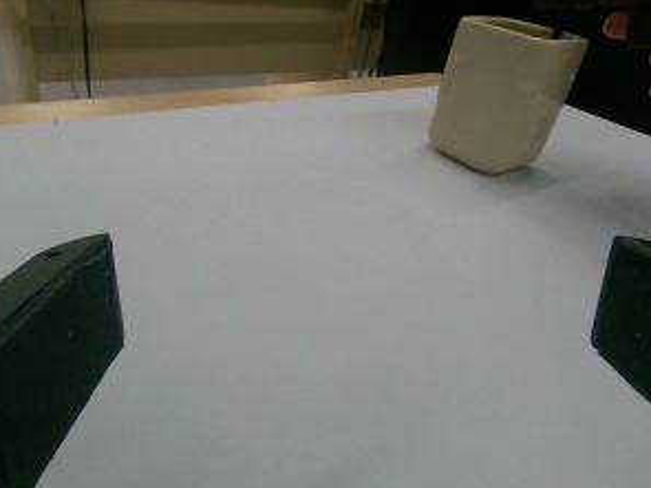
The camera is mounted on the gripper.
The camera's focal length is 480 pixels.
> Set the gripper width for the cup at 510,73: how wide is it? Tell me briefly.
To fit around the cup at 510,73, the fingers should spread 9.5 cm.
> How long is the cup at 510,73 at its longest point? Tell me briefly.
In real life, the cup at 510,73 is about 13.3 cm long.
